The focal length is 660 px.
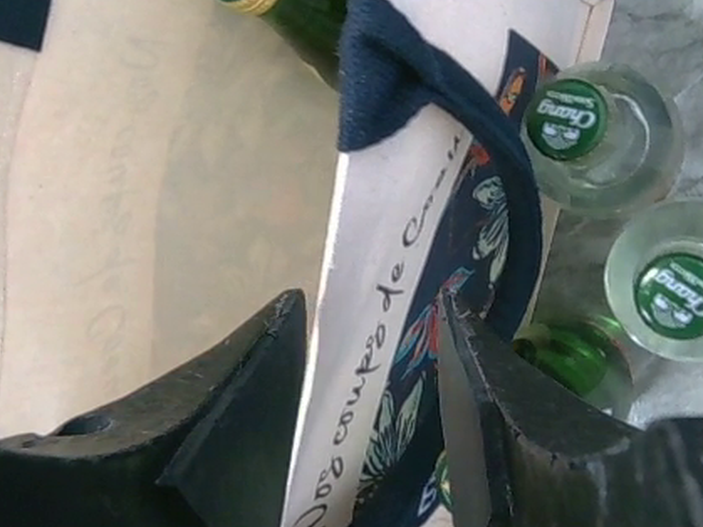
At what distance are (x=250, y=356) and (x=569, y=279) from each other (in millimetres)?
306

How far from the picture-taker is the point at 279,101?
0.360 metres

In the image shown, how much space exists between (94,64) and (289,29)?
0.267 ft

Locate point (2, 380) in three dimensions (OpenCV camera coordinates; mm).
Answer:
(-135, 45, 265)

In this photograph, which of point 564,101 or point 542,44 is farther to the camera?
point 542,44

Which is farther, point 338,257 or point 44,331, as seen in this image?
point 44,331

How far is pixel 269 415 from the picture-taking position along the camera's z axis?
112 mm

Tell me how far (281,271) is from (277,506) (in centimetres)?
28.5

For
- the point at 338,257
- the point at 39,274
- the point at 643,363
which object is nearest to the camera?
the point at 338,257

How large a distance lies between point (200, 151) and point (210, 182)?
0.060ft

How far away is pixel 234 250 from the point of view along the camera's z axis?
0.366 m

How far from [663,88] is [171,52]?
254 millimetres

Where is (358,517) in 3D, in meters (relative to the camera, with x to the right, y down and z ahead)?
(0.003, 0.094, 0.251)

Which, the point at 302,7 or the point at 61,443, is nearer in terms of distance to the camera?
the point at 61,443

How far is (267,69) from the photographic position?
0.343 meters

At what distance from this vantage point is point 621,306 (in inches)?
9.19

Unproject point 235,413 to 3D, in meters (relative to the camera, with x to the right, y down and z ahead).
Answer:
(-0.015, 0.020, 0.090)

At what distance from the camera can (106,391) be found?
0.310 m

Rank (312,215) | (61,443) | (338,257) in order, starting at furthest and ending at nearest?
(312,215), (338,257), (61,443)

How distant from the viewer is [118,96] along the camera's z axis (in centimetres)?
27.2

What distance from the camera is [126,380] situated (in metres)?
0.320

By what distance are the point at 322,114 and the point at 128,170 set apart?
141 millimetres

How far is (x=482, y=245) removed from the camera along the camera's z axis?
294 mm
